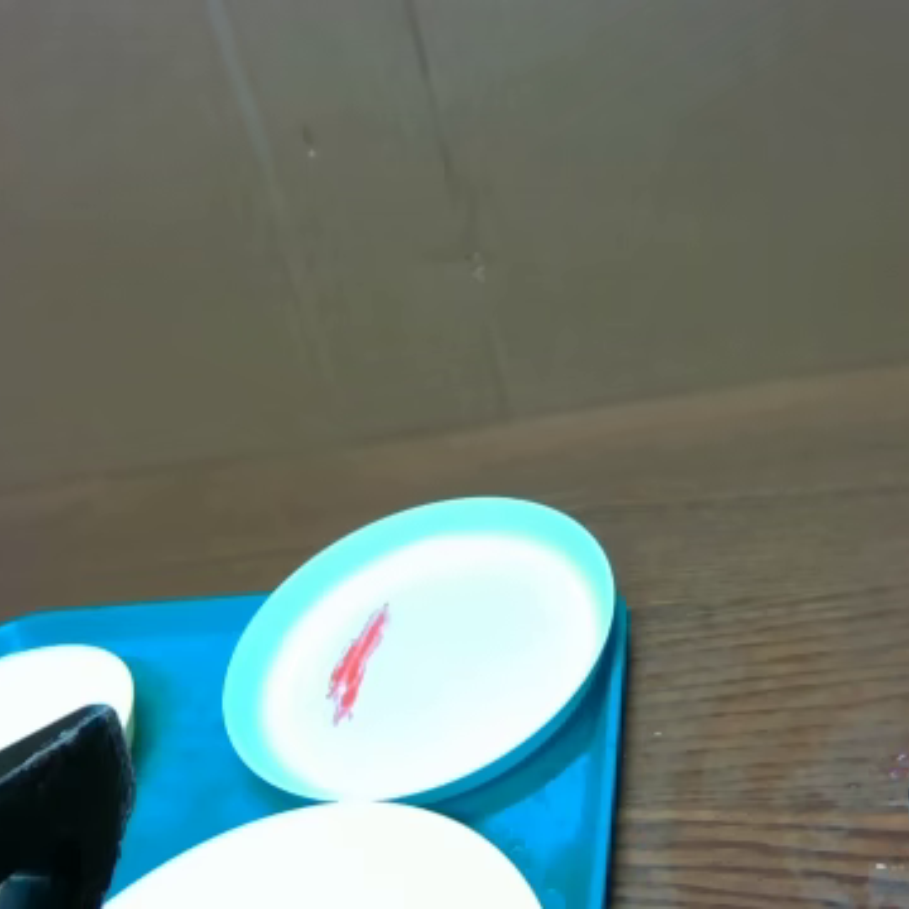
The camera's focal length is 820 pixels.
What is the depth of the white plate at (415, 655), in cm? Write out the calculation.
Real span ≈ 18.5 cm
Edges: (235, 748), (608, 561)
Span in pixels = √((608 − 235)² + (748 − 561)²) = 417 px
Depth = focal length × real span / span in pixels = 820 × 18.5 / 417 = 36.4 cm
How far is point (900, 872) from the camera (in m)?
0.256
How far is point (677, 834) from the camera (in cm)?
28.6
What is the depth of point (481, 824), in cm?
30.8
